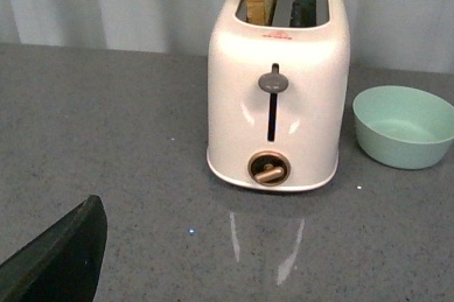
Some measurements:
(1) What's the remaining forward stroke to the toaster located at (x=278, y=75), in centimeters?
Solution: About 26.0 cm, forward only.
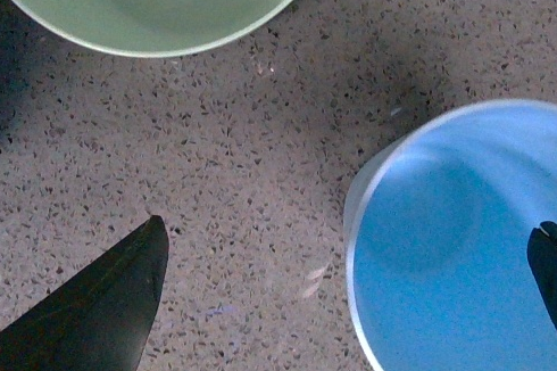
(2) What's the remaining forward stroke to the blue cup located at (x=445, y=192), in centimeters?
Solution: About 6.9 cm, forward only.
